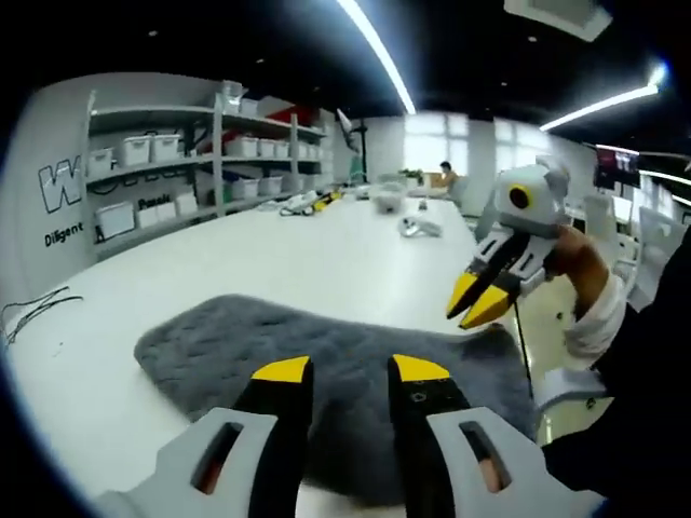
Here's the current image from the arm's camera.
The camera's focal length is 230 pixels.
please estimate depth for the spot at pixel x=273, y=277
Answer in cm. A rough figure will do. 39 cm
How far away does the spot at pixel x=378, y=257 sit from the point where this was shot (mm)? 478 mm
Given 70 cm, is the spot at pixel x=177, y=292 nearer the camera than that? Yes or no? Yes
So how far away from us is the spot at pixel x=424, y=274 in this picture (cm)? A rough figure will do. 39 cm
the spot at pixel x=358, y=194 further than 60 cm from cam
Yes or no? Yes
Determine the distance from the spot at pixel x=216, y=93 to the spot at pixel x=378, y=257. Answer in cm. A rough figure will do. 263 cm
